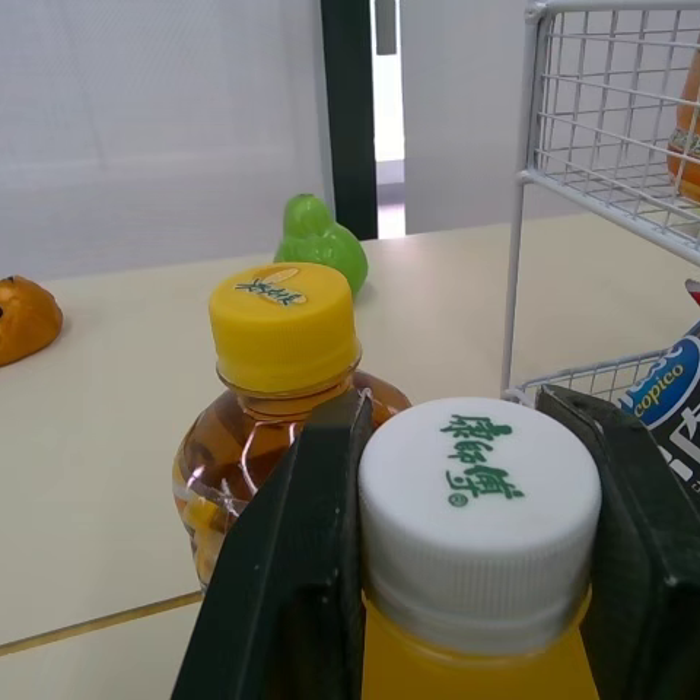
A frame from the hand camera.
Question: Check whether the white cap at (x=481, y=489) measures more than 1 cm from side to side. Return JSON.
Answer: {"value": true}

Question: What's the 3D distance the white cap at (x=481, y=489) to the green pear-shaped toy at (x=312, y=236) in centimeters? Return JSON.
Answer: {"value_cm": 38.6}

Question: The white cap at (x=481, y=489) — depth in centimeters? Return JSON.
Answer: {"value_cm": 6.9}

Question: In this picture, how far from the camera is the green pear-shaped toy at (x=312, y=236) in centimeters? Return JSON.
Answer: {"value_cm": 43.3}

